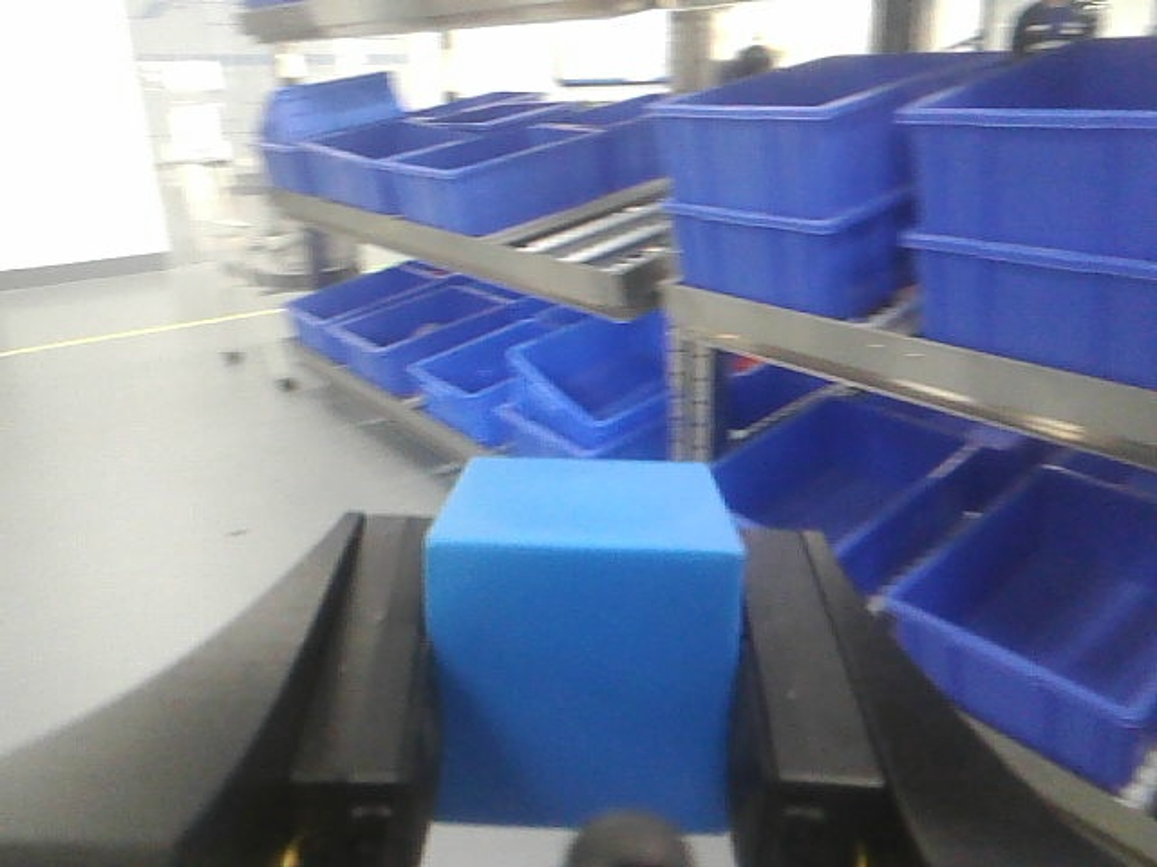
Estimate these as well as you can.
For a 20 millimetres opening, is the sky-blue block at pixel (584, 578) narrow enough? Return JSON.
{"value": false}
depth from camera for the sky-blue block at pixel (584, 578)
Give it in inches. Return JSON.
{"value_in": 3.5}
